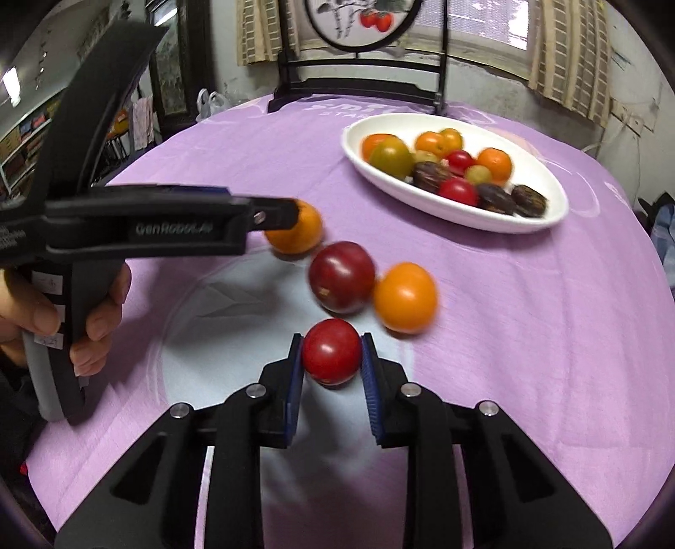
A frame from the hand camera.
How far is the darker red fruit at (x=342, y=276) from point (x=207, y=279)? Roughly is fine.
104 millimeters.
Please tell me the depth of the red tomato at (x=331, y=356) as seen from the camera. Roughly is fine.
103 millimeters.
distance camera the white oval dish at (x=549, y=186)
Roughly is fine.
206 millimeters.
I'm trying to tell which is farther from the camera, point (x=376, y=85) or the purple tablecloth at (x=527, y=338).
Point (x=376, y=85).
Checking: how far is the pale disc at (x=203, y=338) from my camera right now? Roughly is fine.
140 millimeters.
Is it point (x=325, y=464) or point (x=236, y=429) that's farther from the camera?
Point (x=325, y=464).
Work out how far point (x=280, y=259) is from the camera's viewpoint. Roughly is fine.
180 millimeters.
